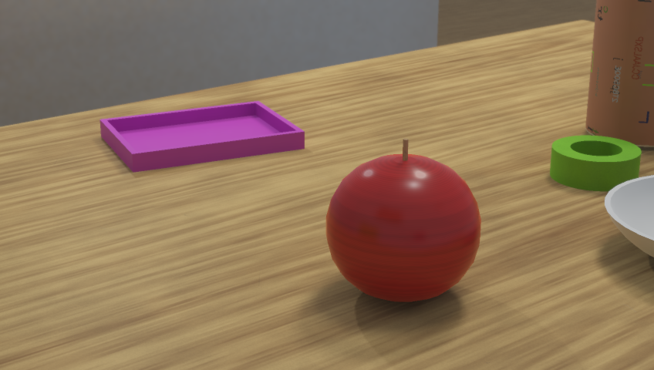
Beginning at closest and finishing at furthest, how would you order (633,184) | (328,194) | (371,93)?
(633,184)
(328,194)
(371,93)

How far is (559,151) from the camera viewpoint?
0.672m

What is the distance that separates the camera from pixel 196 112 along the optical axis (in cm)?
78.3

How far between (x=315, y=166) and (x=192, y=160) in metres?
0.081

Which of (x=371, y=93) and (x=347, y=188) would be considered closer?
(x=347, y=188)

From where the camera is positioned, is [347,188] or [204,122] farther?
[204,122]

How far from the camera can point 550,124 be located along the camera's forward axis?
2.606 feet

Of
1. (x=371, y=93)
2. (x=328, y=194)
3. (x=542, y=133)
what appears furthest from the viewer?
(x=371, y=93)

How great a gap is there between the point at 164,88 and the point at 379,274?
696 millimetres

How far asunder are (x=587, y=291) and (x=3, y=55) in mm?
678

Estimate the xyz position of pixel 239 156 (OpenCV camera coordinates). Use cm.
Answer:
(-5.8, -1.9, 71.8)

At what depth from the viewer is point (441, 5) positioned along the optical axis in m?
4.863

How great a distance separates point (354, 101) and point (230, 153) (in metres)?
0.169

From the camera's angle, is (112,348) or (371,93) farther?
(371,93)

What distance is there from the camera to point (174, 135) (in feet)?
2.479

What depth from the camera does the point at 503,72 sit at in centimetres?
94.3

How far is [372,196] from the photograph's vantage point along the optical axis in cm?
48.4

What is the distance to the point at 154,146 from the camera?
28.76 inches

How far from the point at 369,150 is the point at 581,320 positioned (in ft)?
0.878

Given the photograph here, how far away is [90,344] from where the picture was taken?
473 millimetres

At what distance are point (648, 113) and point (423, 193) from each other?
302 mm

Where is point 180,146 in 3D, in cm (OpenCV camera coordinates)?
(-9.6, -2.5, 70.1)

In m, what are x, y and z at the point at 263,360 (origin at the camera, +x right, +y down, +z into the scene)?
(-0.027, 0.075, 0.460)
